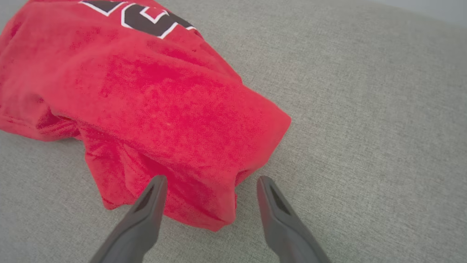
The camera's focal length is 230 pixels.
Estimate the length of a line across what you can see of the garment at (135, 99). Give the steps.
Physical span ≈ 13.3 cm
Endpoints: (88, 165), (190, 24)
Span in pixels = sqrt((190 - 88)^2 + (165 - 24)^2) = 174 px
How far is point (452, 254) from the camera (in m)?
0.15
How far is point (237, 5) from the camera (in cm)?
28.2
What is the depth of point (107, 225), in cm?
18.8
